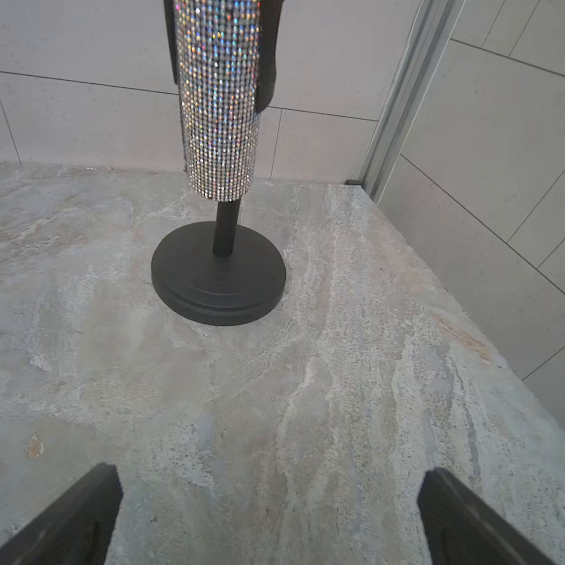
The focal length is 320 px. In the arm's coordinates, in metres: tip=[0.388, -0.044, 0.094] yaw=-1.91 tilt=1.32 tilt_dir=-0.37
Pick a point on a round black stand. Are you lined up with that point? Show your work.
Round black stand: pixel (217, 267)
Going straight down, the gripper lands at: (245, 555)
Gap right in the picture ≈ -0.038 m
Gap up in the picture ≈ 0.173 m
Picture right, in the arm's axes = (cos(yaw), sin(yaw)) = (cos(-1.91), sin(-1.91)) = (-0.333, -0.943)
Picture up, in the arm's axes = (-sin(yaw), cos(yaw)) = (0.943, -0.333)
Move = gap right × picture right + gap up × picture up = -0.038 × (-0.333, -0.943) + 0.173 × (0.943, -0.333) = (0.176, -0.022) m
New position = tip + move = (0.388, -0.044) + (0.176, -0.022) = (0.564, -0.066) m
Length of the move = √(0.176² + (-0.022)²) = 0.177 m
Lined up (within 0.02 m)? 0.177 ≥ 0.02, so no
